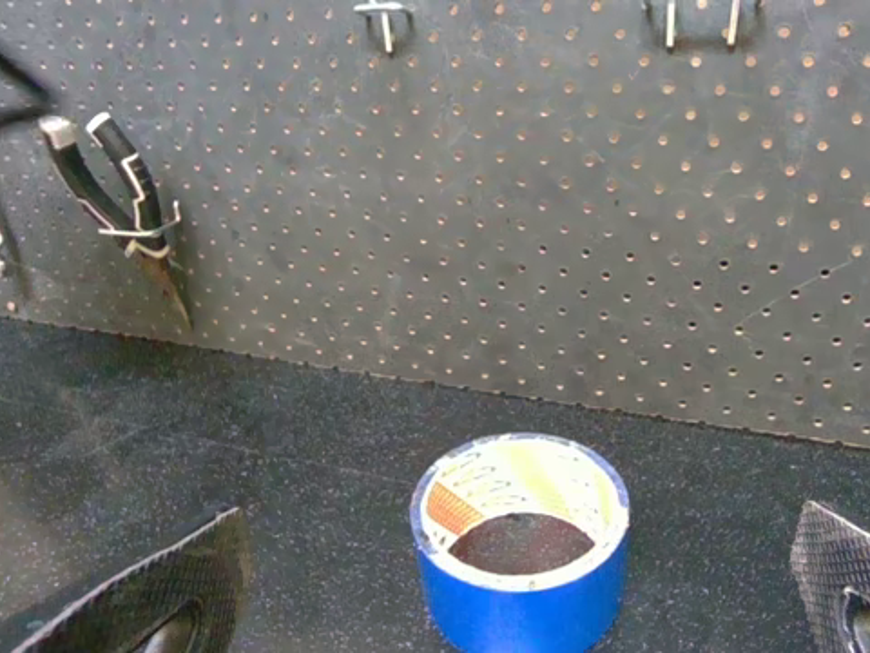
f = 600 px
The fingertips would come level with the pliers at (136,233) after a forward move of 31.2 cm.
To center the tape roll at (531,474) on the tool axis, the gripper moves 0.2 cm to the right and 12.7 cm down.
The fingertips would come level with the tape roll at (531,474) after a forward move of 15.2 cm.
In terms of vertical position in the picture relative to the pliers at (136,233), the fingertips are further down.
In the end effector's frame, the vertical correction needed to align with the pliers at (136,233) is 5.9 cm down.
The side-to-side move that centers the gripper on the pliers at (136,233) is 27.1 cm to the left.
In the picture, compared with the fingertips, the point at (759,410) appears higher.
